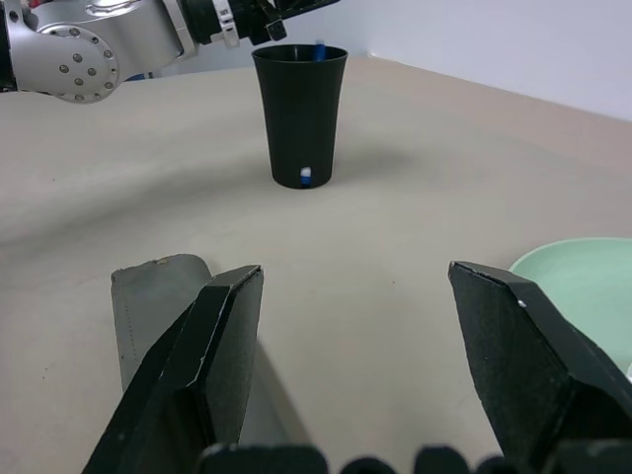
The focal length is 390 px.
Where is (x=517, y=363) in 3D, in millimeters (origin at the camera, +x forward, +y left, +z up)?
(69, -37, -23)

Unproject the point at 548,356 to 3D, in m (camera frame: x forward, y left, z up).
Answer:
(0.062, -0.038, -0.019)

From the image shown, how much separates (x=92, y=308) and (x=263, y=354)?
0.102 m

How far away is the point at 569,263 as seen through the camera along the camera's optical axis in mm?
218

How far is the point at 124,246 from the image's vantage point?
10.14 inches

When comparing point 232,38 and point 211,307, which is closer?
point 211,307

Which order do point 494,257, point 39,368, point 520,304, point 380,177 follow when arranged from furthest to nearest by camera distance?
1. point 380,177
2. point 494,257
3. point 39,368
4. point 520,304

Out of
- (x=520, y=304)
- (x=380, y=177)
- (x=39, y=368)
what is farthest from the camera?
(x=380, y=177)

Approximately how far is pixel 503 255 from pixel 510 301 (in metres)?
0.194

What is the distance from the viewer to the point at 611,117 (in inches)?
18.27

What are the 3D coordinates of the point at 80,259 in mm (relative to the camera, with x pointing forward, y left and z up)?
(247, 149, -14)

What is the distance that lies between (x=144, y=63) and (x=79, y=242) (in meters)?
0.127

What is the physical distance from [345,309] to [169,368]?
0.154m

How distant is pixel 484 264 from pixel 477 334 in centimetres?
17.1

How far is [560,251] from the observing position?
0.709 feet

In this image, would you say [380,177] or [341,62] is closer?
[341,62]

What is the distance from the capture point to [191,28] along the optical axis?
10.23 inches

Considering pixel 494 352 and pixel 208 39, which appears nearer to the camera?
pixel 494 352

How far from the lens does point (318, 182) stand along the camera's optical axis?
0.322m

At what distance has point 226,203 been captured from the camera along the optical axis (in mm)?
302

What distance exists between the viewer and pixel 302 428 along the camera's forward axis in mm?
153

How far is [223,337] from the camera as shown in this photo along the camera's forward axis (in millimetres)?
67

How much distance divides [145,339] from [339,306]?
0.321 feet
